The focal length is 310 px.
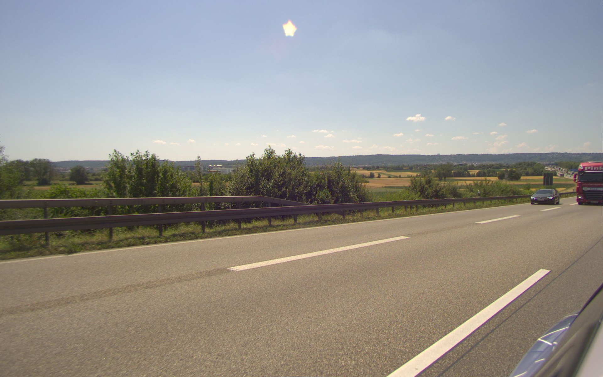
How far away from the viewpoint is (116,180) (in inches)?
479

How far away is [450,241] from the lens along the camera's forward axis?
866 cm

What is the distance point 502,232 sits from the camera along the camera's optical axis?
10547 mm

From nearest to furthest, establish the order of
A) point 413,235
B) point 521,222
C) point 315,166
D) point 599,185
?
point 413,235
point 521,222
point 315,166
point 599,185

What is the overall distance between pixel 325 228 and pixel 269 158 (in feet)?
19.8

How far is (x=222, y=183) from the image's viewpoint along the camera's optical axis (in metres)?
16.7

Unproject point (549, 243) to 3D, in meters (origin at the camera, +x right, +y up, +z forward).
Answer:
(6.61, -1.48, 8.19)

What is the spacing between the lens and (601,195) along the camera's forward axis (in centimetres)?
2774

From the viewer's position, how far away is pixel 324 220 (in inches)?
510

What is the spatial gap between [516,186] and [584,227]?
37207mm

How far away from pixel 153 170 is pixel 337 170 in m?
10.7

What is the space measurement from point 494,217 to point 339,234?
1031 cm

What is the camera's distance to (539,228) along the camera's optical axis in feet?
36.6

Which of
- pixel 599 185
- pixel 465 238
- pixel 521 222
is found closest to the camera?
pixel 465 238

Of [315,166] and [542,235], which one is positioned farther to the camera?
[315,166]

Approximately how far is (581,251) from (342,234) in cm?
575

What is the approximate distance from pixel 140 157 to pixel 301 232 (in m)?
7.21

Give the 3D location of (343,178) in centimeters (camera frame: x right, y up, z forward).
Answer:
(275, 36, 1869)

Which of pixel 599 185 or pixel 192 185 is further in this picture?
pixel 599 185

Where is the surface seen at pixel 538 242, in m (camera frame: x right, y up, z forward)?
(6.65, -1.52, 8.60)

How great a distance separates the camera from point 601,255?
22.6 ft

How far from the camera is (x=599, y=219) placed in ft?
47.9

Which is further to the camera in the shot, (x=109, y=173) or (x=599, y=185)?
(x=599, y=185)
